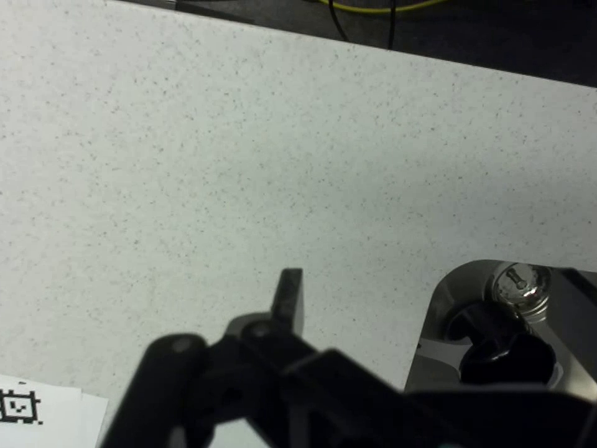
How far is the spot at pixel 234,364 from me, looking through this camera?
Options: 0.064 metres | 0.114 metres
0.114 metres
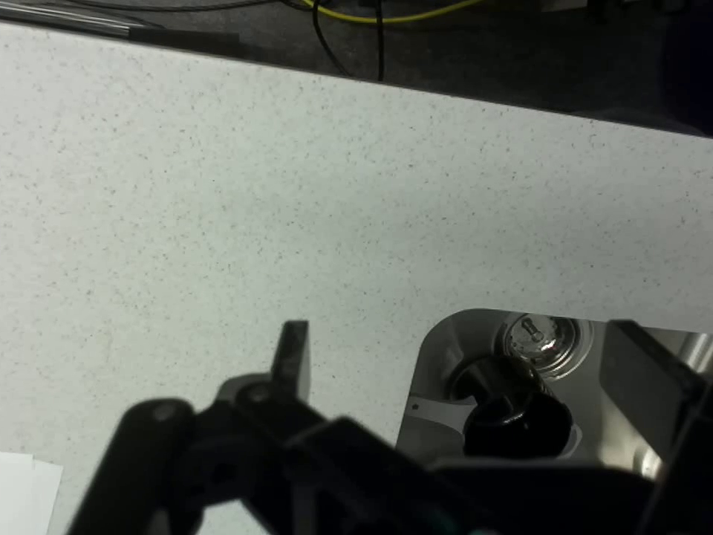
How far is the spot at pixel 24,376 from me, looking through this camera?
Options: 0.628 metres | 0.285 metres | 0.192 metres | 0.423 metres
0.423 metres
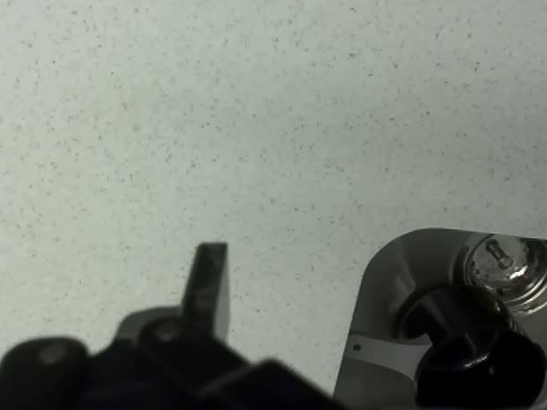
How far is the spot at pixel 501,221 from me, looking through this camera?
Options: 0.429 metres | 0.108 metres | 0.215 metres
0.429 metres
